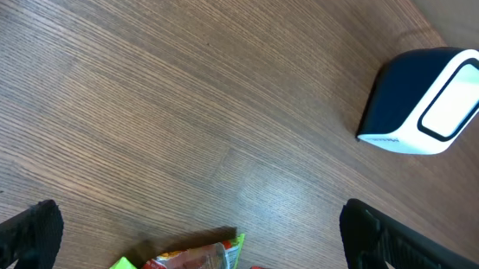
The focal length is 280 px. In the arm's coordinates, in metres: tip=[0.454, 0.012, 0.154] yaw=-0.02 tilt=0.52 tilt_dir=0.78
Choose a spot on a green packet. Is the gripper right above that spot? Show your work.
Green packet: pixel (214, 257)
Spot straight below the gripper: (131, 137)
Offset right in the picture ≈ 0.074 m
Offset up in the picture ≈ -0.120 m
Picture right, in the arm's axes = (cos(yaw), sin(yaw)) = (cos(-0.02), sin(-0.02)) = (1.000, -0.020)
Picture up, in the arm's axes = (-sin(yaw), cos(yaw)) = (0.020, 1.000)
Move = offset right × picture right + offset up × picture up = 0.074 × (1.000, -0.020) + (-0.120) × (0.020, 1.000) = (0.072, -0.121) m
Target = tip + move = (0.454, 0.012) + (0.072, -0.121) = (0.526, -0.109) m
Length of the move = √(0.072² + (-0.121)²) = 0.141 m
Lined up (within 0.02 m)? 0.141 ≥ 0.02, so no
